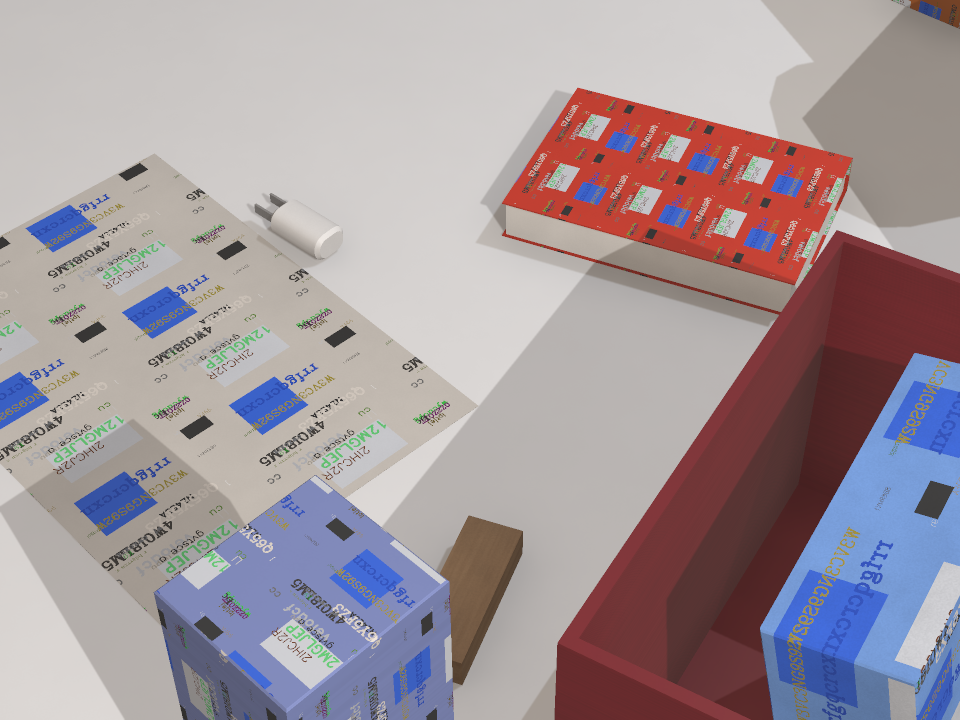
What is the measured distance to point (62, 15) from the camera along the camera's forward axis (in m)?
1.210

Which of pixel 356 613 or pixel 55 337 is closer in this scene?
pixel 356 613

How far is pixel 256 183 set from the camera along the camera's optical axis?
1083mm

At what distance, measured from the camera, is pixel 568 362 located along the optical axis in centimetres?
97.4

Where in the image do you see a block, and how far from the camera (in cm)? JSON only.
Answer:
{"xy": [478, 584], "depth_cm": 84.5}

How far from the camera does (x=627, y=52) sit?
117.5 centimetres

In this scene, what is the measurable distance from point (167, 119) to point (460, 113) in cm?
18.7

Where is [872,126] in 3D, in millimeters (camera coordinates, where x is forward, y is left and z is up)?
(1117, -249, 148)

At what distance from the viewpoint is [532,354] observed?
97.8 cm

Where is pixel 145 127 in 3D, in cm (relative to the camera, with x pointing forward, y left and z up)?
(112.3, 21.3, 14.8)

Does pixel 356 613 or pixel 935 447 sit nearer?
pixel 356 613

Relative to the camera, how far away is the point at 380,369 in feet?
3.184

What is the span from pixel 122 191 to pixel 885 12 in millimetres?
529

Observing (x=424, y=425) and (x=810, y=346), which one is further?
(x=424, y=425)

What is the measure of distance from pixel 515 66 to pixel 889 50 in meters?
0.250

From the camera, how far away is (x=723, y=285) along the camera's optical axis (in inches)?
39.49

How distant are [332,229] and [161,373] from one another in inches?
5.29

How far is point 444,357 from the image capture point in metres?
0.977
